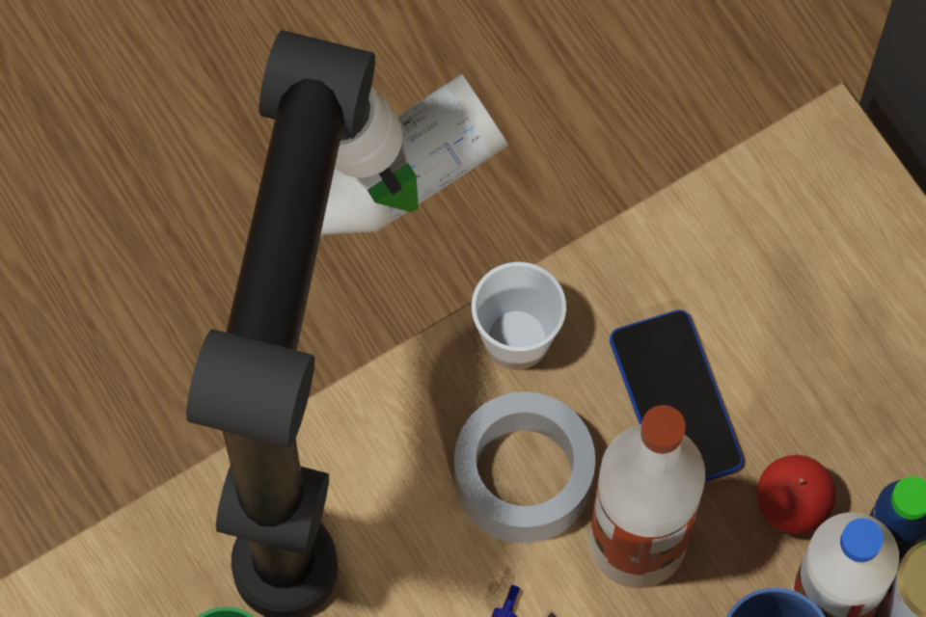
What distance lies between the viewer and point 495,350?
7.877ft

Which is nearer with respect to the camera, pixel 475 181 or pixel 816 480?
pixel 816 480

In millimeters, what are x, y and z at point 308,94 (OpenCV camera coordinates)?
(-107, -147, 2119)

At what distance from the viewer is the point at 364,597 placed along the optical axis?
2391 millimetres

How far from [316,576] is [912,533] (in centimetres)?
45.4

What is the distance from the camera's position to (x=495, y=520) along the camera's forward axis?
2.363 meters

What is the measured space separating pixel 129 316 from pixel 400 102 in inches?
15.11

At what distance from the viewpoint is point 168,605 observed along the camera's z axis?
7.834ft

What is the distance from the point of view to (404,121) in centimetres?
239.5

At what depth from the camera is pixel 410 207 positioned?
2386mm

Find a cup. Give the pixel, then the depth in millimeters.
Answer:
(518, 313), 2466 millimeters

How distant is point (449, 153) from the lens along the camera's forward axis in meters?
2.386

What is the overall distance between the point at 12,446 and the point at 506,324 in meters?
0.961

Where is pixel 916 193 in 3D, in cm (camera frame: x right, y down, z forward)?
(37.0, -9.4, 250.7)

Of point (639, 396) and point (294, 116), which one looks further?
point (639, 396)

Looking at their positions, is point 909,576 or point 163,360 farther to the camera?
point 163,360

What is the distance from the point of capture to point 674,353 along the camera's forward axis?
2.451 metres

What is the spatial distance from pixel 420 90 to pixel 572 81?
0.555ft
